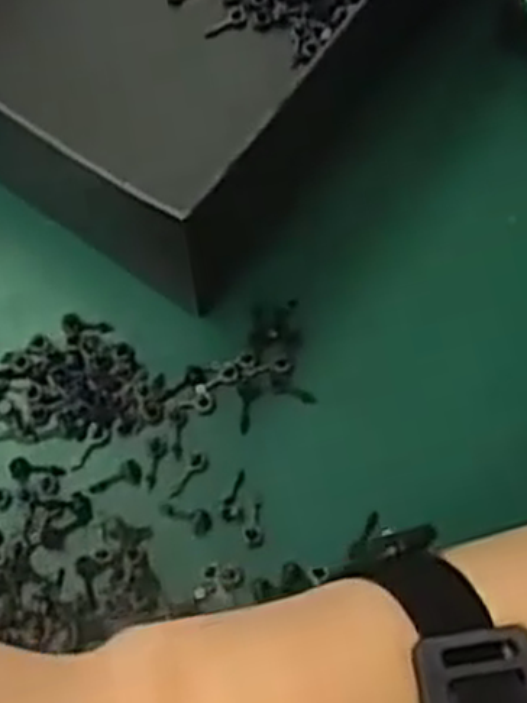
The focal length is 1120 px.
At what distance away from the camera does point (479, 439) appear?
38.5 centimetres

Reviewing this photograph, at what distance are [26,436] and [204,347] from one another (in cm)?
6.6

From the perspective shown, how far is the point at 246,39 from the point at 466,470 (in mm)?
181

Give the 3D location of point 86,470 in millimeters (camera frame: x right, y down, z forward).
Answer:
(-58, 39, 380)

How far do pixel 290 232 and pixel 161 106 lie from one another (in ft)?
0.235

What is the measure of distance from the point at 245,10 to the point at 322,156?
71mm

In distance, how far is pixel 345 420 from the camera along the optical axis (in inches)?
15.28

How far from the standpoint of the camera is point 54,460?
38.1cm

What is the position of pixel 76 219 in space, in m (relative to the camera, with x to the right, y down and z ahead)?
(-0.067, -0.048, 0.407)

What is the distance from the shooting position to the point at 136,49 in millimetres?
423

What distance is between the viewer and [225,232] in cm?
39.7

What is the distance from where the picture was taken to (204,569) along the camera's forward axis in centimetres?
36.9

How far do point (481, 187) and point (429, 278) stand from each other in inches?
1.70

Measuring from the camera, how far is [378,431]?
0.387 meters

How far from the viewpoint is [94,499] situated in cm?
37.8

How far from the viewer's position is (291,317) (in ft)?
1.297

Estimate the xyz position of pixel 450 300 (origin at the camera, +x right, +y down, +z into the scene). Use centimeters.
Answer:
(6.7, -1.8, 39.8)

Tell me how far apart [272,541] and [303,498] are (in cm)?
1.8
